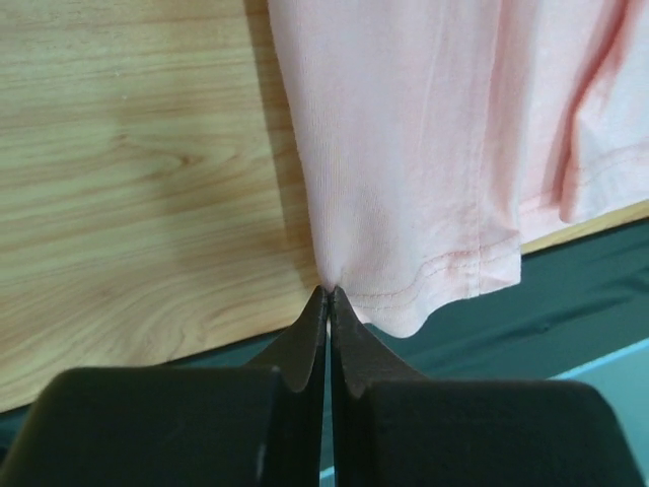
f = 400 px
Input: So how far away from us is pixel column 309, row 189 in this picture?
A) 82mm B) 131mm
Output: B
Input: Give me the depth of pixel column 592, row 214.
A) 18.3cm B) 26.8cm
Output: A
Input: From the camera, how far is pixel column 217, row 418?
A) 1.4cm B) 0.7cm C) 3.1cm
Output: C
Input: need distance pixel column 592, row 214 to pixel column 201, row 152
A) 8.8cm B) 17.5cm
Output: B
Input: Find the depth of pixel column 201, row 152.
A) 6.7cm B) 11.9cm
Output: B
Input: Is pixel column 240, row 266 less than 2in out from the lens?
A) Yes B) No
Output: B
